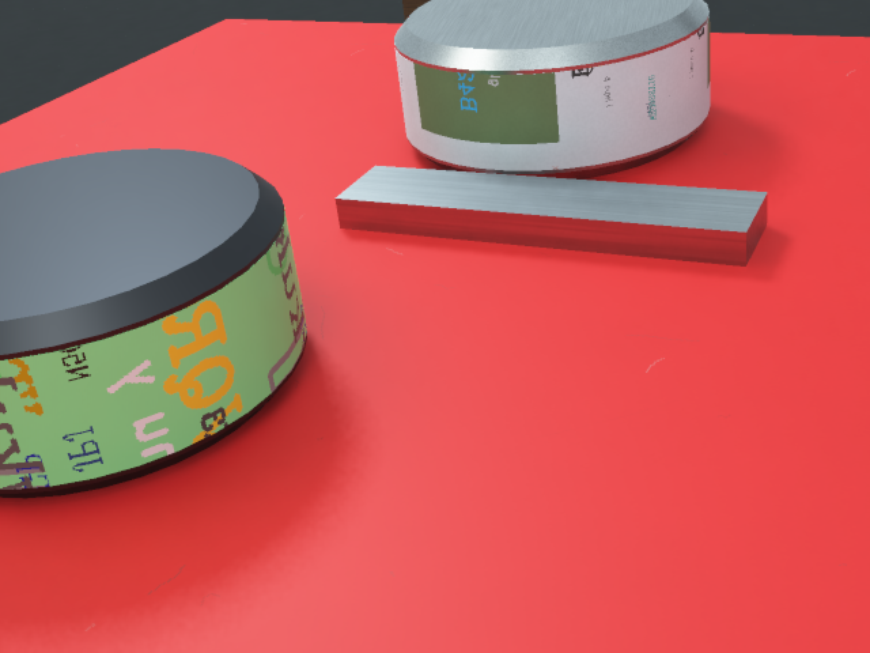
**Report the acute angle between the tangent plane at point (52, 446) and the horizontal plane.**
roughly 90 degrees

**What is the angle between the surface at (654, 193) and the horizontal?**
roughly 0 degrees

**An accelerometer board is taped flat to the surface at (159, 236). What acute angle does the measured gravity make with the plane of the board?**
roughly 90 degrees

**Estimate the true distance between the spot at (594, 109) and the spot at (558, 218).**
roughly 4.0 centimeters

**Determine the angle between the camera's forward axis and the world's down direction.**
roughly 61 degrees

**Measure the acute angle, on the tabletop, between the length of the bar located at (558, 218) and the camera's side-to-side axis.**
roughly 25 degrees

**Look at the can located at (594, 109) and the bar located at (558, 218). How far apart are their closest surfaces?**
roughly 0.9 centimeters

